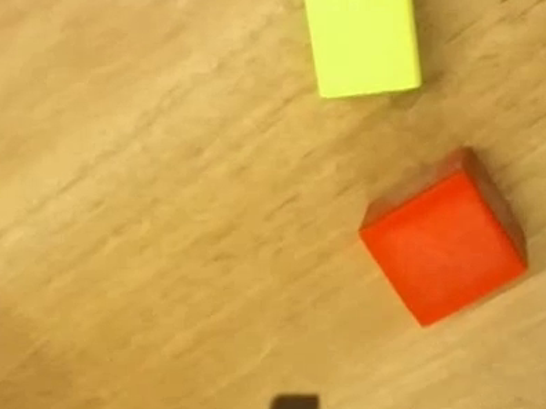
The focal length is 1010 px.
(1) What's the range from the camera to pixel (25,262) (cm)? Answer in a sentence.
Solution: Looking through the camera, pixel (25,262) is about 34.9 centimeters away.
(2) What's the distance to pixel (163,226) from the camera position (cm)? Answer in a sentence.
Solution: The distance from the camera to pixel (163,226) is 33.5 centimeters.
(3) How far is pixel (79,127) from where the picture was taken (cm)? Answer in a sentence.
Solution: Pixel (79,127) appears at a camera distance of 33.1 centimeters.
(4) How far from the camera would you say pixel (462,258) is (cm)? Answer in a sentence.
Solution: Looking through the camera, pixel (462,258) is about 28.6 centimeters away.
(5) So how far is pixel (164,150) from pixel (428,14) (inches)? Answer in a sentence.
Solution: The direct distance between pixel (164,150) and pixel (428,14) works out to 3.6 inches.
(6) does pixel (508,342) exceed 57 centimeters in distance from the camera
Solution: no
